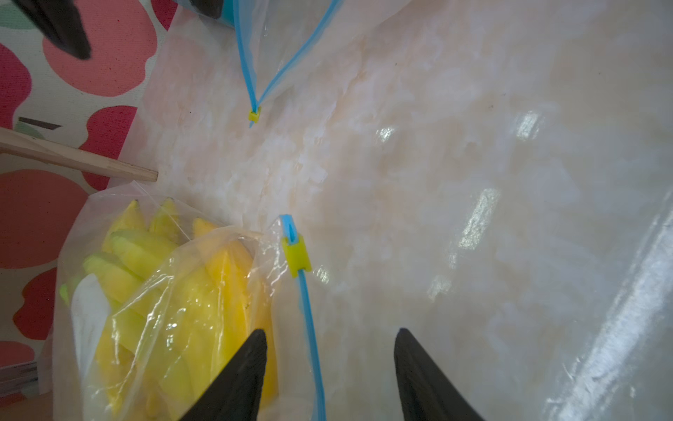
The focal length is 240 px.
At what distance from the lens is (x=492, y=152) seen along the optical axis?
142mm

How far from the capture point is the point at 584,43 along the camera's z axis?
0.128 m

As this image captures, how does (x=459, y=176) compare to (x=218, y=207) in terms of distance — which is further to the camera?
(x=218, y=207)

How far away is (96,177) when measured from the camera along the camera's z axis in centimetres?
47.6

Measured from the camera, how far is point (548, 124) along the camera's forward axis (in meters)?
0.130

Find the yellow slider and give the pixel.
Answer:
(297, 255)

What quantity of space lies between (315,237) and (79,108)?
0.535 m

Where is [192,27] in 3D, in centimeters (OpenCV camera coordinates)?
(-23.3, -27.8, 39.2)

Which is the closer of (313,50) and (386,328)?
(386,328)

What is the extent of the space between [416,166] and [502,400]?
13.0cm

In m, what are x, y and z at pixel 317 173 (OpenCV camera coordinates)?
(-0.013, -0.026, 0.205)

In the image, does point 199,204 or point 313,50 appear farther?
point 199,204

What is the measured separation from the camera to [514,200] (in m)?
0.132

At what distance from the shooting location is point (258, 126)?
10.15 inches

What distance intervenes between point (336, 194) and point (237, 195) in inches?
4.87

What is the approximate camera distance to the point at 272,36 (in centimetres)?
27.3

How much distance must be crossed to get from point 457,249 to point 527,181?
51mm

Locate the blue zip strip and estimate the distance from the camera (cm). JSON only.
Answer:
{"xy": [310, 327], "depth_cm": 18.3}

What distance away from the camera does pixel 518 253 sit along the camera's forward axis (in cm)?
12.8
